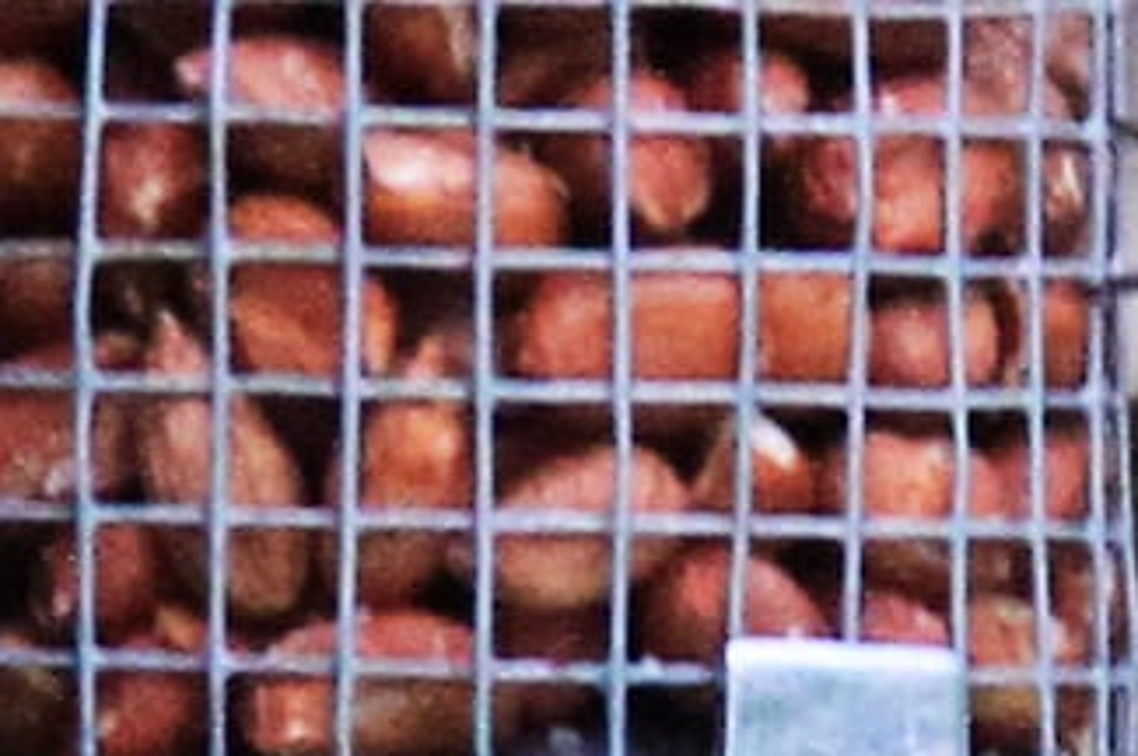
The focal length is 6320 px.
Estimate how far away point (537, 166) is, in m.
0.316
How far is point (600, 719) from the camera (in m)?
0.312
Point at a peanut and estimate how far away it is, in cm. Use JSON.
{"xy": [250, 484], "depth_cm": 31.0}
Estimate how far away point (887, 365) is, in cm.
32.3
